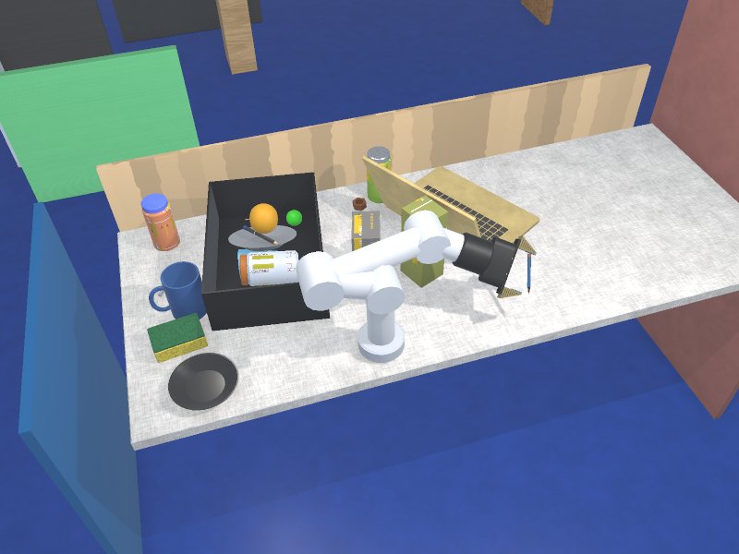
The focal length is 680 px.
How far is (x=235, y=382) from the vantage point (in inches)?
53.70

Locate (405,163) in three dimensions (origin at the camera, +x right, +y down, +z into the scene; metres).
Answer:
(0.104, -0.329, 1.970)

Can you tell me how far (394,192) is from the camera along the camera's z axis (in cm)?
162.9

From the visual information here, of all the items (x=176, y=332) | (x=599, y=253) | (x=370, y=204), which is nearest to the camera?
(x=176, y=332)

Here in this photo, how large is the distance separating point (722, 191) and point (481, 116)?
671 mm

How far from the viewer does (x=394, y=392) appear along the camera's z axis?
213.5cm

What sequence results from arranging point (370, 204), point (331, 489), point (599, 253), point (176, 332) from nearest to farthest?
point (176, 332), point (599, 253), point (370, 204), point (331, 489)

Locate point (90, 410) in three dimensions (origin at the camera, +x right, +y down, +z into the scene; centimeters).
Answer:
(-66.0, 31.5, 159.9)

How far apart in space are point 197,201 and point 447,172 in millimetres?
688

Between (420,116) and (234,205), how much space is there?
57.2 cm

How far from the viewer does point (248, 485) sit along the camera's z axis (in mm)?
1926

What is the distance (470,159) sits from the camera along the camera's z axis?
2032mm

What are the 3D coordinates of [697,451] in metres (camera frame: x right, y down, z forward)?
(0.957, 0.507, 1.972)

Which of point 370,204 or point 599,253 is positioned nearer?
point 599,253

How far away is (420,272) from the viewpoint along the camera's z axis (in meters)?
1.531

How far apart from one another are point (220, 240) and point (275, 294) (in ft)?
1.106

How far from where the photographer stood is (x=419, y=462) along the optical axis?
1966 mm

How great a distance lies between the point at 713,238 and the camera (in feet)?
5.443

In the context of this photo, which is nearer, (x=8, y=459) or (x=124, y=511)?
(x=124, y=511)

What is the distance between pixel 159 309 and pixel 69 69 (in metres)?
1.454

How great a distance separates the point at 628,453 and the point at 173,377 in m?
1.334

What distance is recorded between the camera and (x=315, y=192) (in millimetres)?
1626
